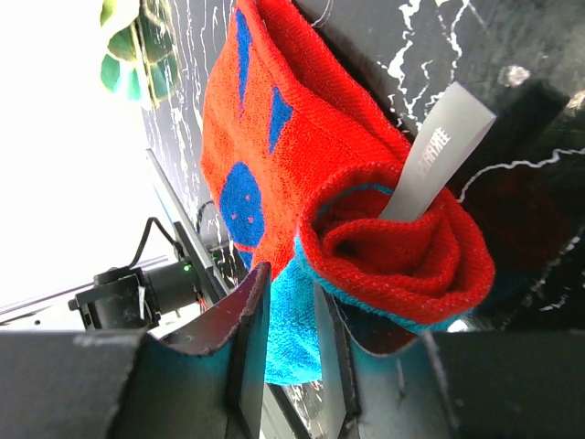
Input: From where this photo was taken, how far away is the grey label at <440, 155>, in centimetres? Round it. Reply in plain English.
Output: The distance between the lens and the grey label at <440, 155> is 9 cm.
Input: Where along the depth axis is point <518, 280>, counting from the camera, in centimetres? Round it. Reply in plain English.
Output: The camera's distance to point <518, 280> comes out to 9 cm.
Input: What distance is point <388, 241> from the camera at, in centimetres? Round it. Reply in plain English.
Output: From the lens, point <388, 241> is about 10 cm away.
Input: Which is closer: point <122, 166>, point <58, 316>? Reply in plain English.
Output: Checking point <122, 166> against point <58, 316>, the one with less depth is point <58, 316>.
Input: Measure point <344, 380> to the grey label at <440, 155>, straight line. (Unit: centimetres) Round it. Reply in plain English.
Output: distance from point <344, 380> to the grey label at <440, 155> is roughly 6 cm
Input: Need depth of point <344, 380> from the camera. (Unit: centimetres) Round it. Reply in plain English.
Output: The range from the camera to point <344, 380> is 7 cm.
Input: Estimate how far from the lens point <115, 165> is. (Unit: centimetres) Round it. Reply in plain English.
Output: In this image, the depth of point <115, 165> is roughly 68 cm.
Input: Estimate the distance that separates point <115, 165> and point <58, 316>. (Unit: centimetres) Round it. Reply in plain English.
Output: The direct distance between point <115, 165> and point <58, 316> works out to 36 cm.
